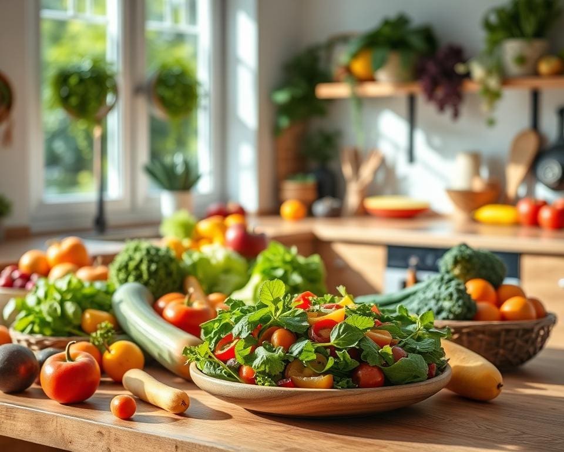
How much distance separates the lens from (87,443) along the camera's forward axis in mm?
1222

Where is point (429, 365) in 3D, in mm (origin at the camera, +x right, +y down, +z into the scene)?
(216, 204, 1254)

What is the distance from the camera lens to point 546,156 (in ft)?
13.1

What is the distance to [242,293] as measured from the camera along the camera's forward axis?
6.48 ft

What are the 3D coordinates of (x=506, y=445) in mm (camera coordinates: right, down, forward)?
(302, 294, 1146)

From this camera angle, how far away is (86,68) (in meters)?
3.62

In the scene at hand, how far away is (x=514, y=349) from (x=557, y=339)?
67.9 inches

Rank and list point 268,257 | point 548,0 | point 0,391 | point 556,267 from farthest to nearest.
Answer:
point 548,0 → point 556,267 → point 268,257 → point 0,391

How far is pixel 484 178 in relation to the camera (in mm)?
4246

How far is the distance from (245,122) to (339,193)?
0.67m

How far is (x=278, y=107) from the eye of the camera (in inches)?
180

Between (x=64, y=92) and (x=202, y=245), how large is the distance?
1.05m

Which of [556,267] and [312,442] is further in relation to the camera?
[556,267]

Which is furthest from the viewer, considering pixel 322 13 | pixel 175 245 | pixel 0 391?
pixel 322 13

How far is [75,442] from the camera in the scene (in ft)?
4.05

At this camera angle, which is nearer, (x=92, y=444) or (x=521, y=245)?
(x=92, y=444)

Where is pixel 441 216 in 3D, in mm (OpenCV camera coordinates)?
(817, -47, 4375)

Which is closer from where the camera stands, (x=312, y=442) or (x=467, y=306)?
(x=312, y=442)

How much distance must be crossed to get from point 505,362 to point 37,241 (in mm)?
2278

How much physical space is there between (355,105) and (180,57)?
920mm

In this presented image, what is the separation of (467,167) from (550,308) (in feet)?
3.70

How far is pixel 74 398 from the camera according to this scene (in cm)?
132

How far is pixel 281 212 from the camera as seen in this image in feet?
14.1
